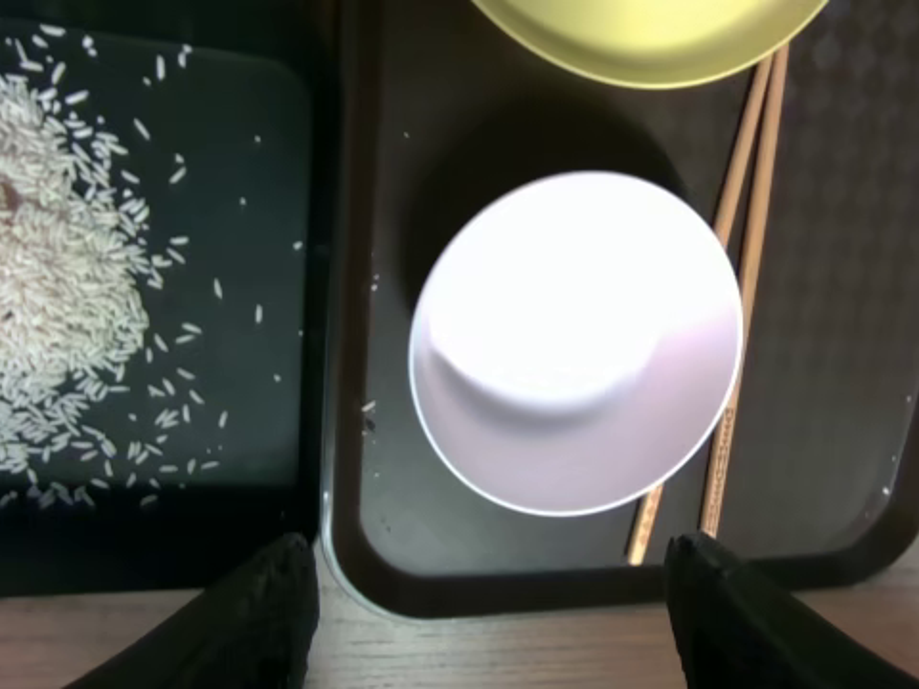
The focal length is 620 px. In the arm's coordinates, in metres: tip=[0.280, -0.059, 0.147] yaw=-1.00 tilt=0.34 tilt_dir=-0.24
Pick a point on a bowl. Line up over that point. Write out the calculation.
Bowl: pixel (579, 324)
Where the gripper would land: (387, 345)
Offset right in the picture ≈ 0.077 m
Offset up in the picture ≈ 0.007 m
Picture right, in the arm's axes = (cos(yaw), sin(yaw)) = (cos(-1.00), sin(-1.00)) = (0.540, -0.841)
Picture up, in the arm's axes = (-sin(yaw), cos(yaw)) = (0.841, 0.540)
Move = offset right × picture right + offset up × picture up = 0.077 × (0.540, -0.841) + 0.007 × (0.841, 0.540) = (0.047, -0.061) m
New position = tip + move = (0.280, -0.059) + (0.047, -0.061) = (0.327, -0.120) m
Length of the move = √(0.047² + (-0.061)²) = 0.077 m
Lined up to begin with (within 0.02 m)? 0.077 ≥ 0.02, so no
